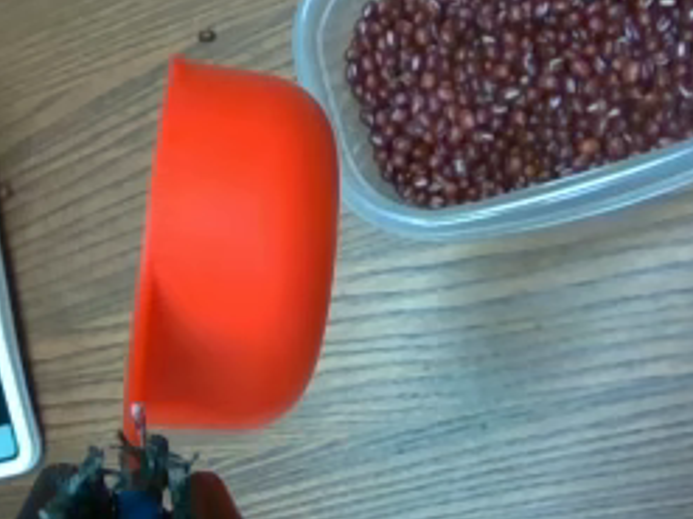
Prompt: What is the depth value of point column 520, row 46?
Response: 13.5 inches

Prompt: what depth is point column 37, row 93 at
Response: 17.6 inches

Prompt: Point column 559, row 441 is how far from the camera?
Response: 14.7 inches

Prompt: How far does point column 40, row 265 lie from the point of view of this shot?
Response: 17.3 inches

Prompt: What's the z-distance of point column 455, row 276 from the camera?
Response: 15.3 inches

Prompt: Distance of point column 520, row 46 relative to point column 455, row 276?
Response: 3.8 inches

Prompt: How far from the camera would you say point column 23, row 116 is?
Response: 17.6 inches

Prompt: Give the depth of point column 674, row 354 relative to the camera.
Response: 14.4 inches

